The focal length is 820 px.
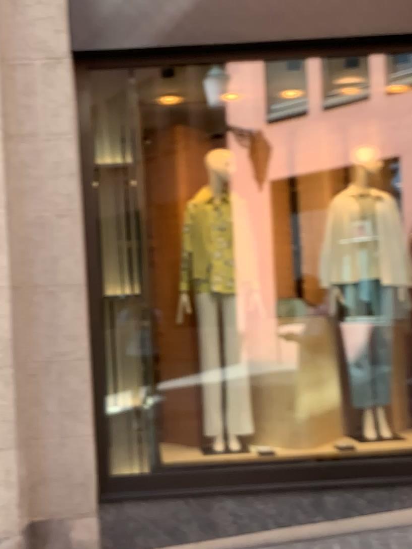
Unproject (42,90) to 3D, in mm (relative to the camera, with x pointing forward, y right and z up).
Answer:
(4609, -929, 1040)

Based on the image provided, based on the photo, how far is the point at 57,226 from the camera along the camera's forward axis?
4585 mm

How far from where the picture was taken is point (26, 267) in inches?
180

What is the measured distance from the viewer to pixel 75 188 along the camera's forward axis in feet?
15.2

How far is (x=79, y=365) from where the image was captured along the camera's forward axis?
4.59 metres

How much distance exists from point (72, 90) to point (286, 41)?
4.28 ft

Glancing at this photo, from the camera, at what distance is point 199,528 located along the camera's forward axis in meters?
4.73

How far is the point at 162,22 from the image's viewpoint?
475cm

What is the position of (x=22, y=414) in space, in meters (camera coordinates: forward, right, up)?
(4.52, -1.03, -0.79)

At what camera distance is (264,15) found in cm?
491

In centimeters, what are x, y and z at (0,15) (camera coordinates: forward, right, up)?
(454, -115, 144)

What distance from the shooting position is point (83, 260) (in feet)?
15.1

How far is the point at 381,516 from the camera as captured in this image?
4.84 meters
